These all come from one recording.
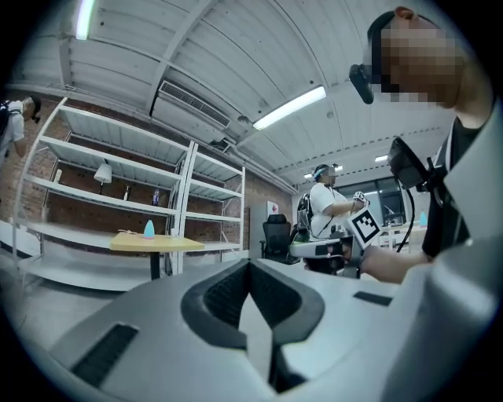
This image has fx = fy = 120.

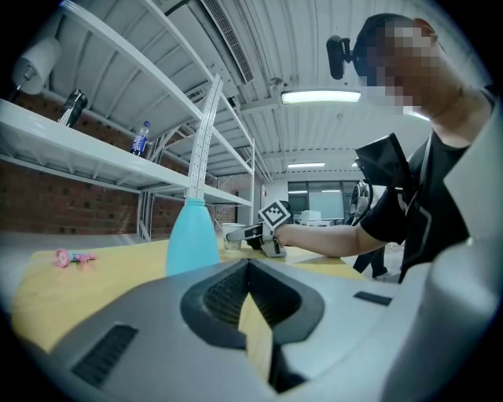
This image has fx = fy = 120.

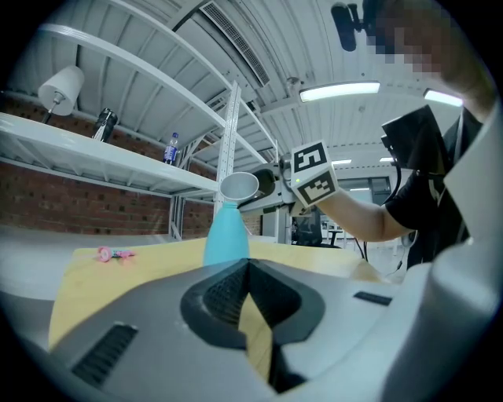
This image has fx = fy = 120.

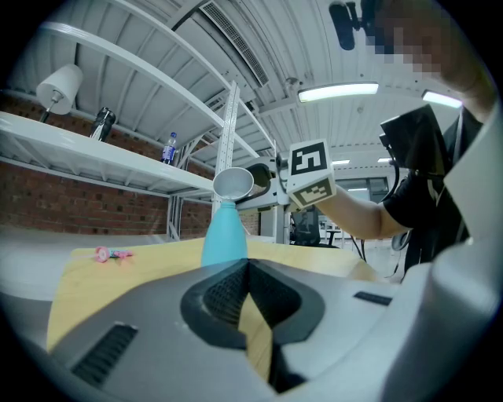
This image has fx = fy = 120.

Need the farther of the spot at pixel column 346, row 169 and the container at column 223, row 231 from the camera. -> the spot at pixel column 346, row 169
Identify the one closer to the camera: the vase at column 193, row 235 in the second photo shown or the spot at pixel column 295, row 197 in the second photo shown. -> the vase at column 193, row 235 in the second photo shown
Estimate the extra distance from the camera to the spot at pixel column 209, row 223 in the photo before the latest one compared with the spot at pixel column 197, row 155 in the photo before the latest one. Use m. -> 0.27 m
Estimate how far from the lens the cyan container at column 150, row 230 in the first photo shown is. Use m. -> 0.73 m
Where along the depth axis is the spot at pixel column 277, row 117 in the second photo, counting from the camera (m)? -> 2.14 m
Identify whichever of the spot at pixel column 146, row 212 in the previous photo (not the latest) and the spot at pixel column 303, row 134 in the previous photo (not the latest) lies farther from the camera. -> the spot at pixel column 303, row 134 in the previous photo (not the latest)
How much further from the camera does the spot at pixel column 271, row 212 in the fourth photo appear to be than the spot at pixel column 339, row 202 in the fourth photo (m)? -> 2.15 m
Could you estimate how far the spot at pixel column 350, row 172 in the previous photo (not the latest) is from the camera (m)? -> 4.11 m
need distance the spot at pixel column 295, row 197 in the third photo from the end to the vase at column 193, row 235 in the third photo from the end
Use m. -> 5.51 m
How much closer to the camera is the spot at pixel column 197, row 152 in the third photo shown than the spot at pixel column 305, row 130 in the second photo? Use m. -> 1.42 m
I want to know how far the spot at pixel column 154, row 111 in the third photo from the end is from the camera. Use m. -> 0.50 m
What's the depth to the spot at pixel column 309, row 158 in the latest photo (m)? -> 0.16 m
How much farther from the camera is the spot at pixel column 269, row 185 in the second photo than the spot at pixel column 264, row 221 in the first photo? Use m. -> 2.87 m
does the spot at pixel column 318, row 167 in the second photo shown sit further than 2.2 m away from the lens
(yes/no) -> yes
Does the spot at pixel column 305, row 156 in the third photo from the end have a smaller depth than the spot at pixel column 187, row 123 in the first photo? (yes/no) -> no
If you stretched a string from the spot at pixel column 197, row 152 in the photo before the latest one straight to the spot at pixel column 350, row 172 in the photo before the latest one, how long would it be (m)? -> 5.67 m
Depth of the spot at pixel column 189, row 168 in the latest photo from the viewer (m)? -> 1.16 m
